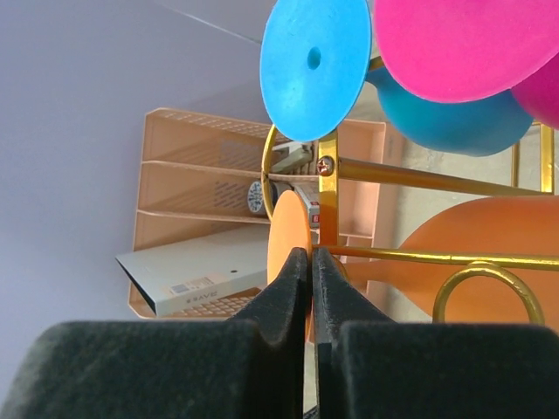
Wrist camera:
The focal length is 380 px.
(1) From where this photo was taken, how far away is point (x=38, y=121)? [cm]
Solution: 61.2 cm.
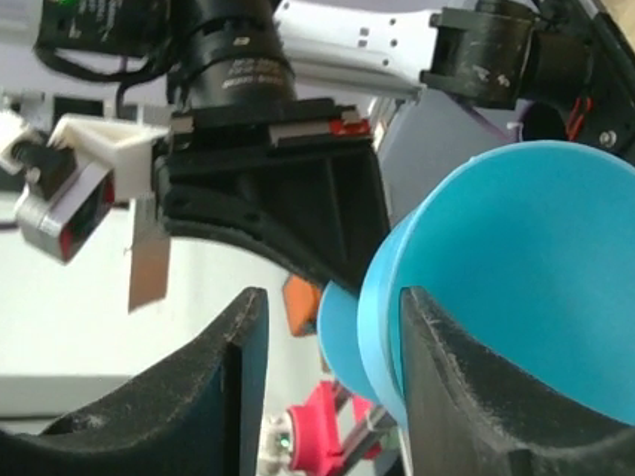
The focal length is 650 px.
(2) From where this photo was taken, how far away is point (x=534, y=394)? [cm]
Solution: 8.2 cm.
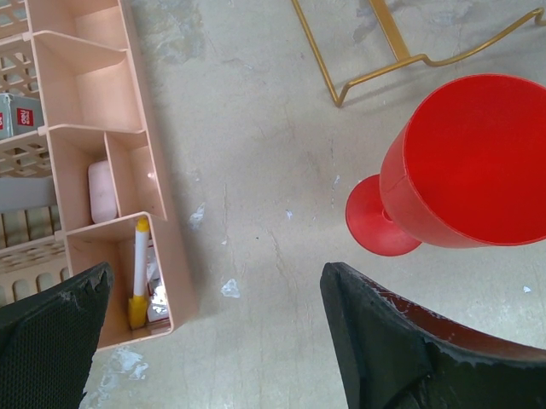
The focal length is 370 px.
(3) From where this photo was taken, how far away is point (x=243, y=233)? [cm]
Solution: 33.3 cm.
